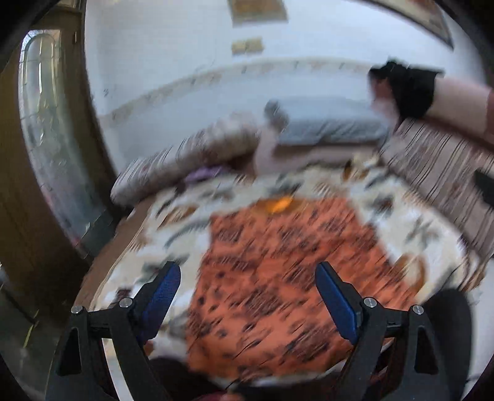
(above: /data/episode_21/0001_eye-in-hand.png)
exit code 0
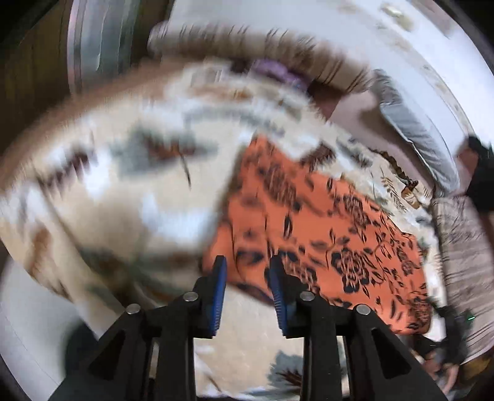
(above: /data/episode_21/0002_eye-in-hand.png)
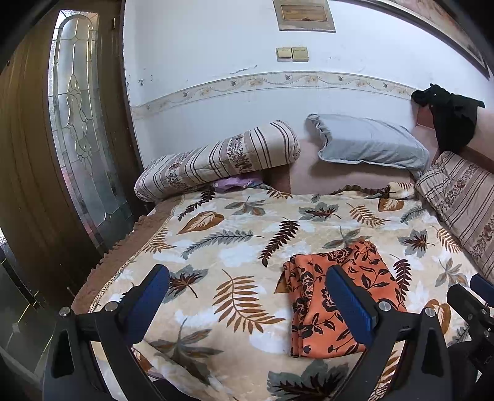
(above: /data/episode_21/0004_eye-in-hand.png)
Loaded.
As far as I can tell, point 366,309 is 64 mm from the camera.
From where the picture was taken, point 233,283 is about 428 mm away.
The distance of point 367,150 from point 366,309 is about 766 mm.
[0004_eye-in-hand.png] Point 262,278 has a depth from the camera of 433 mm.
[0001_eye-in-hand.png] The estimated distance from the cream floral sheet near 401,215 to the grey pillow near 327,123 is 485 mm.
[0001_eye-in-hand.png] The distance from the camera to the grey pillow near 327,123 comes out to 702 mm.
